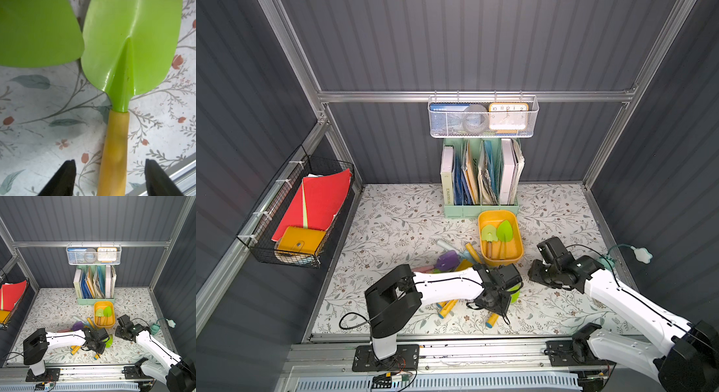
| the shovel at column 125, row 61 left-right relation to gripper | Right |
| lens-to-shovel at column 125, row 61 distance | 9.6 centimetres |
